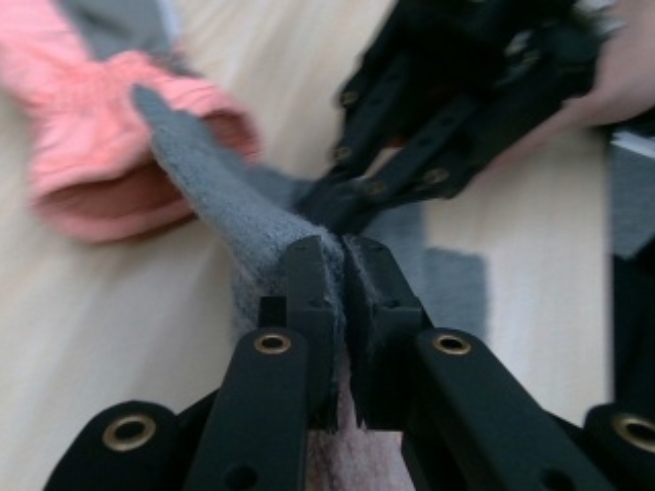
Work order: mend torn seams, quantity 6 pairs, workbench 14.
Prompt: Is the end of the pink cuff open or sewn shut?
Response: The end of the pink cuff is open.

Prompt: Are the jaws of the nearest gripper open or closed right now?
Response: They are closed, pinching some soft grey fabric.

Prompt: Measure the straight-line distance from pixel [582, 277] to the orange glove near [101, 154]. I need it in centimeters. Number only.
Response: 23.5

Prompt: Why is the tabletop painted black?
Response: The tabletop isn't black; it has a pale, light wood look.

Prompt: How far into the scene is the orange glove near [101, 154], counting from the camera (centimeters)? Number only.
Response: 16.5

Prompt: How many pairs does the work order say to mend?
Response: 6 pairs

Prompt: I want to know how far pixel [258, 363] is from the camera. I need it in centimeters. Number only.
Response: 6.6

